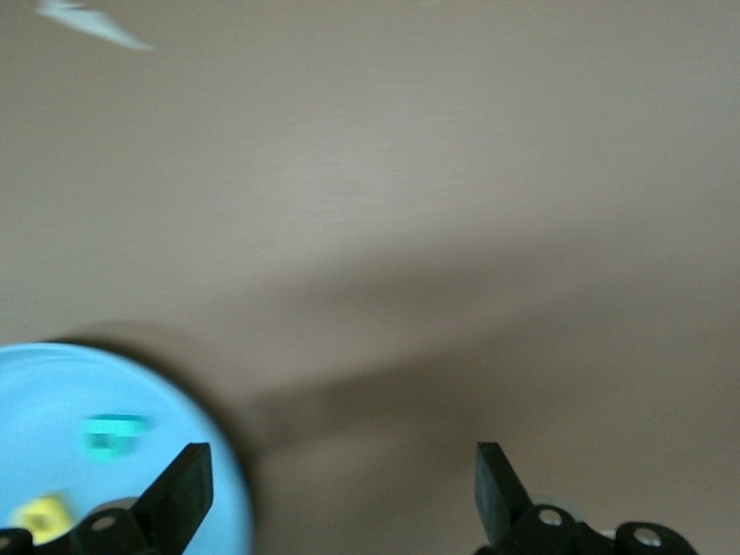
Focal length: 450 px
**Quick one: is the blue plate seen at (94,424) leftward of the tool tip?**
yes

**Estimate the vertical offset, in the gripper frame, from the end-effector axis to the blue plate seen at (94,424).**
down: 2.1 centimeters

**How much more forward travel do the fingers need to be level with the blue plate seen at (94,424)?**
approx. 7.3 centimeters

